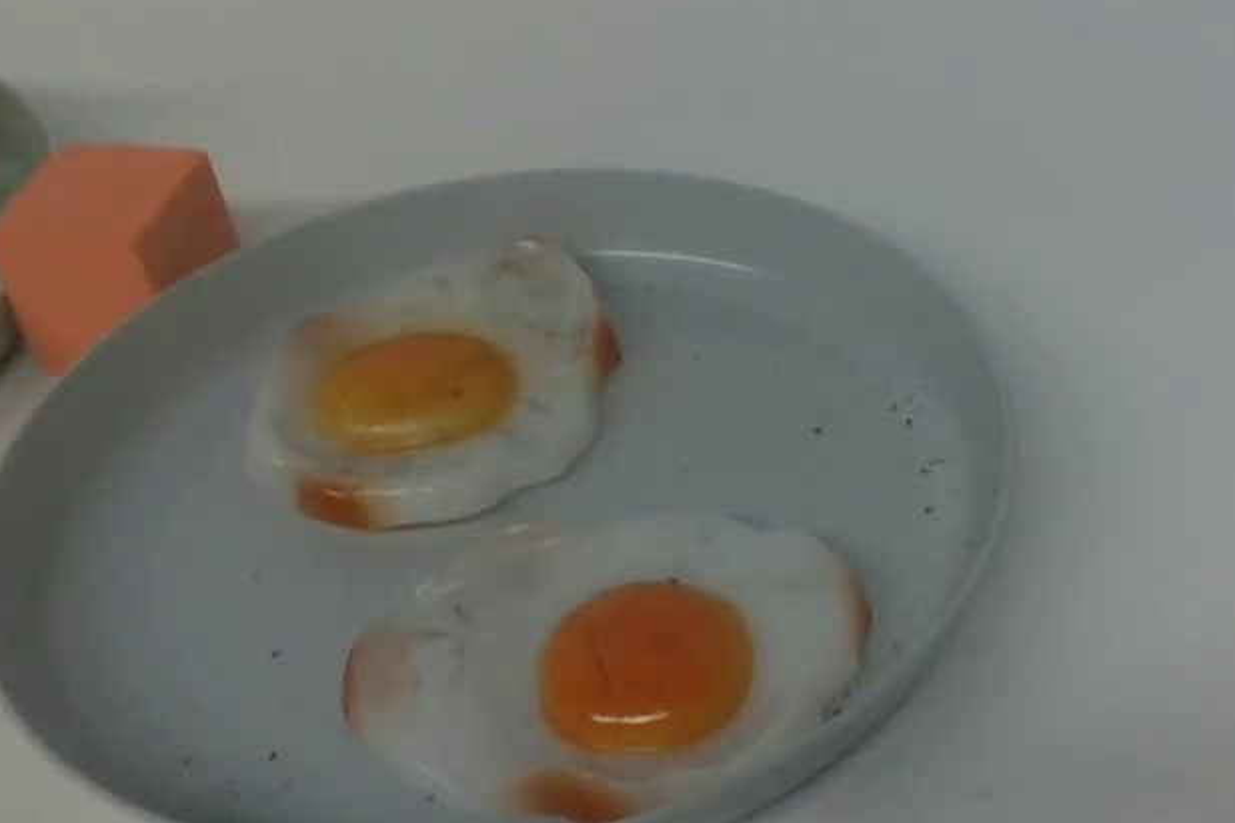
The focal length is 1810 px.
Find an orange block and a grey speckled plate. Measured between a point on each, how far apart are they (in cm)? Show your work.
Orange block: pixel (113, 223), depth ≈ 37.0 cm
Grey speckled plate: pixel (807, 403), depth ≈ 36.8 cm
Difference in the image plane ≈ 14.6 cm
Depth difference = 37.0 - 36.8 = 0.2 cm
Total distance = √(difference in the image plane² + depth difference²) = √(14.6² + 0.2²) = 14.6 cm
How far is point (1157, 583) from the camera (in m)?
0.329
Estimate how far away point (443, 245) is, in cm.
40.3
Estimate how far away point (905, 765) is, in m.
0.301
